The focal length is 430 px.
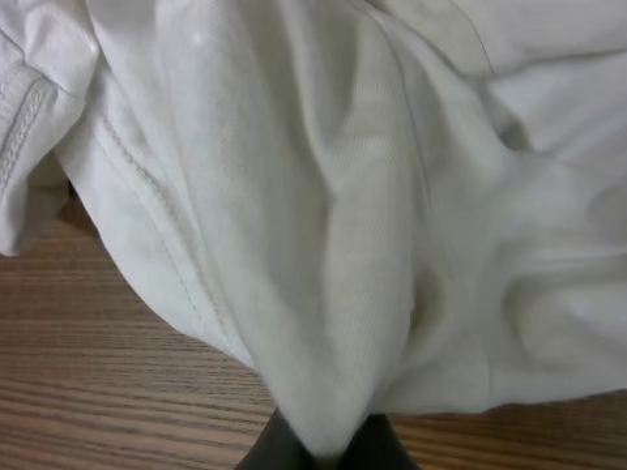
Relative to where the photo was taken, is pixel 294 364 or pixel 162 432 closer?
pixel 294 364

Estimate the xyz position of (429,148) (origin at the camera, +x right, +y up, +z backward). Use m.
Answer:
(0.032, 0.024, -0.116)

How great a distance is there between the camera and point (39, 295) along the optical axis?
180 mm

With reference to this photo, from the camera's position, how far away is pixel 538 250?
0.400 feet

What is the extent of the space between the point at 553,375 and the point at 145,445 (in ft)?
0.548

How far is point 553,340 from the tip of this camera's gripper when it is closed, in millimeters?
77

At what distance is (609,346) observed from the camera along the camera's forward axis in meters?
0.123

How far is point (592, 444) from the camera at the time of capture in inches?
5.71

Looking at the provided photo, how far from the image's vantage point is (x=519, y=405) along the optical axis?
0.478ft

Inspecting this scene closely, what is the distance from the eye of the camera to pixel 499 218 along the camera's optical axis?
0.120 metres

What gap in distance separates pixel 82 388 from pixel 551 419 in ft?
0.621

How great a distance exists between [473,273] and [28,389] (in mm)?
197

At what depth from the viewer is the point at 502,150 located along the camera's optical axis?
0.375ft

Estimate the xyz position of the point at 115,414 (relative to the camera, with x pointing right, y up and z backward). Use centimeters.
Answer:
(-8.6, -7.8, -18.7)

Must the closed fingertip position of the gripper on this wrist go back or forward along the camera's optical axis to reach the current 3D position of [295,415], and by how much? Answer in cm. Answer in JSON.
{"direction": "back", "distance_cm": 2.6}

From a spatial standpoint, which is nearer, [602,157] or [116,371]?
[602,157]

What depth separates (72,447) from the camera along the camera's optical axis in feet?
0.645

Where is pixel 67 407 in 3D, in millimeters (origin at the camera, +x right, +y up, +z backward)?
(-109, -77, -192)

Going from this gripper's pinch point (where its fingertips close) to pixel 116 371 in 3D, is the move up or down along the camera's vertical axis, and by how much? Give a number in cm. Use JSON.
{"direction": "down", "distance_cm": 2.4}

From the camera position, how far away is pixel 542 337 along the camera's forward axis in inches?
4.98

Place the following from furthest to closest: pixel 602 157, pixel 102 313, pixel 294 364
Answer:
pixel 102 313
pixel 602 157
pixel 294 364

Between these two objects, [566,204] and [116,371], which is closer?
[566,204]

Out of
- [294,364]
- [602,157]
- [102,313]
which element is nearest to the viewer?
[294,364]

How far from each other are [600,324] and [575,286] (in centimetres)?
1.4

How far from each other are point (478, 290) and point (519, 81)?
0.060m

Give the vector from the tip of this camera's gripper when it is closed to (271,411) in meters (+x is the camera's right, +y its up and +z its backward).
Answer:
(-0.021, -0.037, -0.076)

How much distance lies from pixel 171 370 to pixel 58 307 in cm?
5.4
